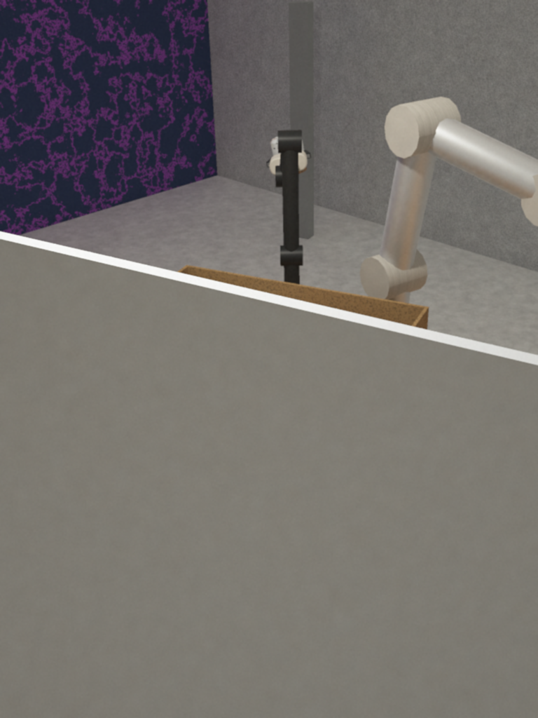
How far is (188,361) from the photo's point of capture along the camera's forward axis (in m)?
1.10

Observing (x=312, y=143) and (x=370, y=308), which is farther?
(x=312, y=143)

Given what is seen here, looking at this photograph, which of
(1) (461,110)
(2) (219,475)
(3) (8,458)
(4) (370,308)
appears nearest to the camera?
(2) (219,475)

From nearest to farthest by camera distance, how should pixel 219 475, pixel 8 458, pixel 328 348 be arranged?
1. pixel 328 348
2. pixel 219 475
3. pixel 8 458

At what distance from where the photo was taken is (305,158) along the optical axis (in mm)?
2165

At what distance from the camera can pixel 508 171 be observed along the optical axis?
5.441 ft

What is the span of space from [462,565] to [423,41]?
4.14 metres

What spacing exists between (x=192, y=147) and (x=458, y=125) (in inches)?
179.58

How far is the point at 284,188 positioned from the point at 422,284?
400mm

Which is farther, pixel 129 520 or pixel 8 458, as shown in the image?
pixel 8 458

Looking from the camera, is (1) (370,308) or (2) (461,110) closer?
(1) (370,308)

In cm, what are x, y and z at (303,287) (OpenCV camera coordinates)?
(7.8, -16.2, 189.6)

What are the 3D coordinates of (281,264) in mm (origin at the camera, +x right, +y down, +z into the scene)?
(30, -234, 2079)

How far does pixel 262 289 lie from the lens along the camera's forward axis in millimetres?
1949

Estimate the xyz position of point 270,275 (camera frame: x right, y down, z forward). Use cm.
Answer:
(1.0, -46.4, 464.8)

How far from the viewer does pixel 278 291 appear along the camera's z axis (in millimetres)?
1931

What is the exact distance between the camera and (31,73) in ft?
16.37

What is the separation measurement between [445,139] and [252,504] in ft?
3.00

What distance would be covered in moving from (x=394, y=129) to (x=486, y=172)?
8.26 inches

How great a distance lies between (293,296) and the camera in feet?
6.29

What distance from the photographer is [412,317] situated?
180.8 cm

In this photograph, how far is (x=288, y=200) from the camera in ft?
6.59

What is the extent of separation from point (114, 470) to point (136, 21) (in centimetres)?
473.4
